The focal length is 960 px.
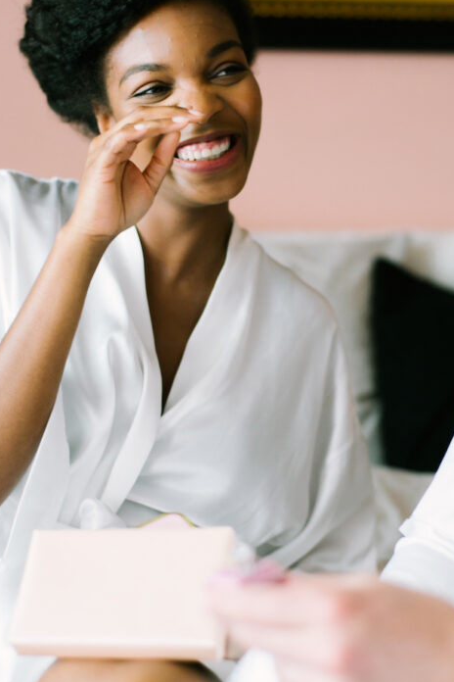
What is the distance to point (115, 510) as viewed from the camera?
1.28m

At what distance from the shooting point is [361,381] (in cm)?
213

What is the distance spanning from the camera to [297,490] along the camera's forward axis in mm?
1430

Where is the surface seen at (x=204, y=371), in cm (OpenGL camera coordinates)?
(-3, -4, -140)

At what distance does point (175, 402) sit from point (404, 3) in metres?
1.51

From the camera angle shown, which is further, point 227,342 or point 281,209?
point 281,209

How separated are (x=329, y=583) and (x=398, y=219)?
6.39ft

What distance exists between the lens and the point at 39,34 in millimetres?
1456

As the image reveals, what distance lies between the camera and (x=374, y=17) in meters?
2.41

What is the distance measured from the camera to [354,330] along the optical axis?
2.13 metres

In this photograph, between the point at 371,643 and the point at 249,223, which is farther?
the point at 249,223

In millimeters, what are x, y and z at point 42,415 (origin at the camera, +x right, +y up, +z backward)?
(-224, -90, -1183)

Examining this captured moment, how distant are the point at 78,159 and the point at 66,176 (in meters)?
0.05

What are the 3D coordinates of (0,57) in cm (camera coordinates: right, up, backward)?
(-53, 66, -223)

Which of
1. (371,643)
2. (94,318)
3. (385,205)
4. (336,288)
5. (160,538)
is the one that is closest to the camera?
(371,643)

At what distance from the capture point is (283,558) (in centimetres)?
140

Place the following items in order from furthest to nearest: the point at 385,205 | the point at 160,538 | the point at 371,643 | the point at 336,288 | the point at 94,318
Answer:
1. the point at 385,205
2. the point at 336,288
3. the point at 94,318
4. the point at 160,538
5. the point at 371,643

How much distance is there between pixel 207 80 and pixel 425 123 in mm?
1278

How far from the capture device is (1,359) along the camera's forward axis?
3.85ft

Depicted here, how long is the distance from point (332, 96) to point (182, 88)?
1175 millimetres

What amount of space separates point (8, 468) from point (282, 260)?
1.05m

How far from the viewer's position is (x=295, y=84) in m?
2.39
